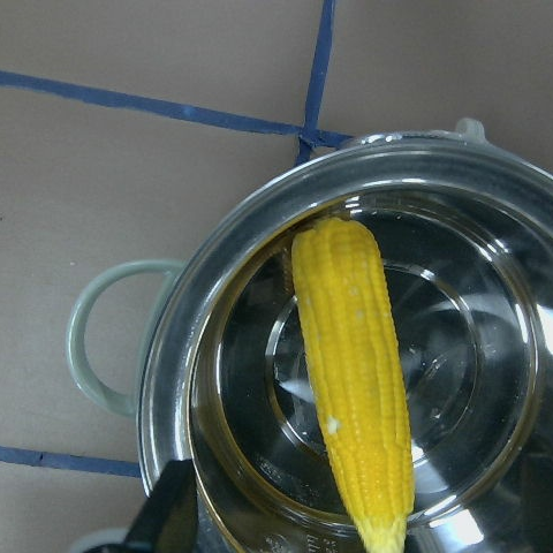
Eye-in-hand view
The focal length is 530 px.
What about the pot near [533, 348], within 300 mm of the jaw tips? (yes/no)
yes

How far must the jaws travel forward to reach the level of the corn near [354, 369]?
Roughly 11 cm.

